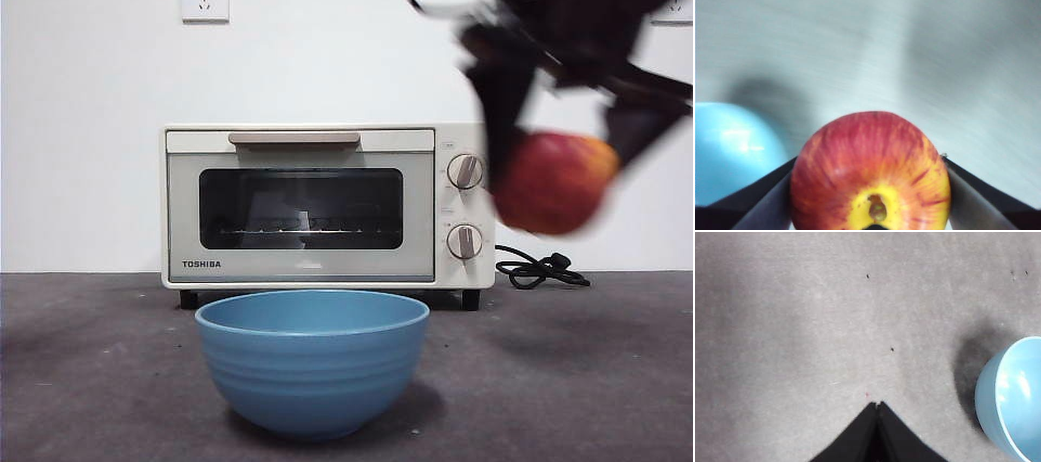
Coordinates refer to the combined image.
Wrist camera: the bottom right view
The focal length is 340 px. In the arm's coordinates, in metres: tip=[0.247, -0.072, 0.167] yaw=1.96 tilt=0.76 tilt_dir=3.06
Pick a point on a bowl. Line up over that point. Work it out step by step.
Bowl: at (1037, 404)
Where the gripper would land: (794, 440)
Error right in the picture ≈ 0.253 m
Error up in the picture ≈ 0.040 m
Picture right, in the arm's axes = (cos(yaw), sin(yaw)) = (cos(1.96), sin(1.96)) = (-0.379, 0.925)
Picture up, in the arm's axes = (-sin(yaw), cos(yaw)) = (-0.925, -0.379)
Move = error right × picture right + error up × picture up = 0.253 × (-0.379, 0.925) + 0.040 × (-0.925, -0.379) = (-0.133, 0.219) m
Goal = tip + move = (0.247, -0.072) + (-0.133, 0.219) = (0.114, 0.147) m
Length of the move = √((-0.133)² + 0.219²) = 0.256 m
Lined up before moving (within 0.02 m)? 0.256 ≥ 0.02, so no
